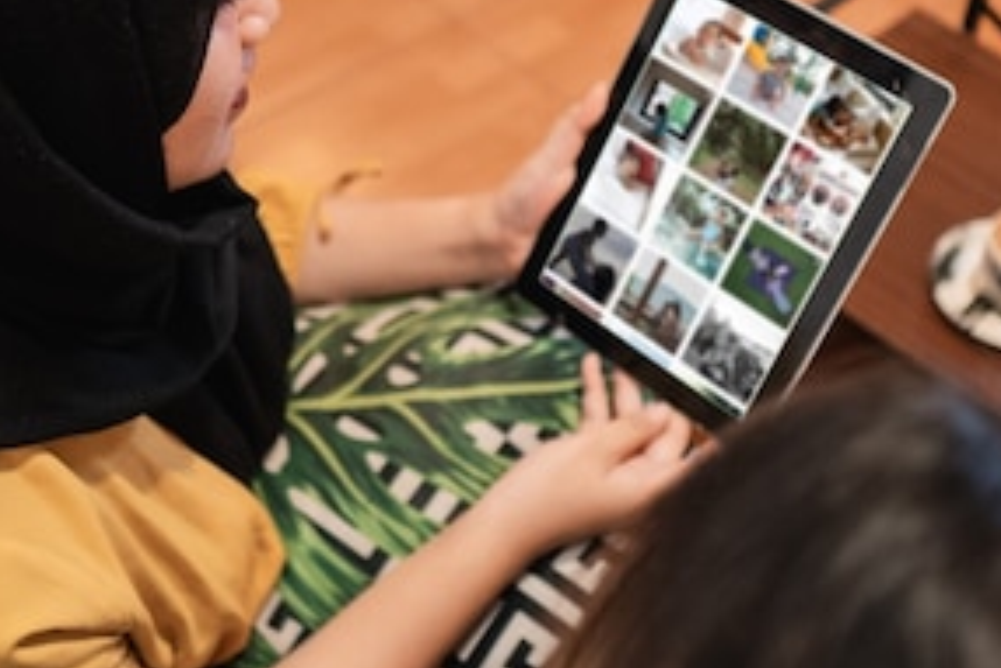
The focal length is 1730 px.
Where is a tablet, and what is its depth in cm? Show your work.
Pixel: (733, 190)
Endpoints: (638, 375), (817, 12)
Apparent size = √((817 − 638)² + (375 − 12)²) = 405 px
Real size ≈ 24.7 cm
Depth = focal length × real size / apparent size = 1730 × 24.7 / 405 = 105.5 cm
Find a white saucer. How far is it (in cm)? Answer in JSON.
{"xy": [985, 313], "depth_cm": 117.4}
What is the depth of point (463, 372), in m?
1.113
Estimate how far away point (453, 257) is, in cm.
121.9
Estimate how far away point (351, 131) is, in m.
1.957
